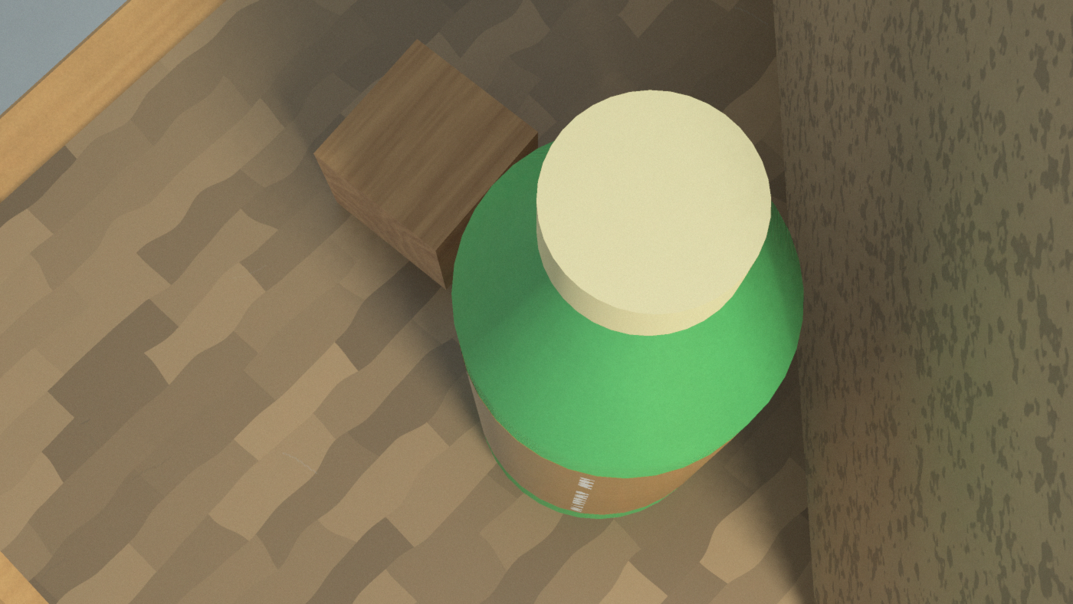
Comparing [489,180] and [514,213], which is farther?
[489,180]

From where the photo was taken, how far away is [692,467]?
9.30 inches

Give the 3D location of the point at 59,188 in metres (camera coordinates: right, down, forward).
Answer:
(-0.122, -0.029, 0.338)

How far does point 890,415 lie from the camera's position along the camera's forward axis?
244 millimetres

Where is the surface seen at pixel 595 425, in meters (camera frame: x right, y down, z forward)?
(0.009, 0.019, 0.202)

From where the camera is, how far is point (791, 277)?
21.0 cm

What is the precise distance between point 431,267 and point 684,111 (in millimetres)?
154

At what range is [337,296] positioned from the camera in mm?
331

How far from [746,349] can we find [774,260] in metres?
0.01

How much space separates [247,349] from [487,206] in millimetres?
133

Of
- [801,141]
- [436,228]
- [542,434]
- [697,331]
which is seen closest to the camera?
[697,331]

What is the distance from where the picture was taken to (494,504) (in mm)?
319

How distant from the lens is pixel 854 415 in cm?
27.1

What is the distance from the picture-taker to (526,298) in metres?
0.19

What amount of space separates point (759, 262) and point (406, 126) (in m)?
0.13

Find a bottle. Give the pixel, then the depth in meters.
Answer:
(625,303), 0.166 meters

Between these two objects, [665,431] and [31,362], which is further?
[31,362]

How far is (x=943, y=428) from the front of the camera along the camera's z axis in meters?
0.21
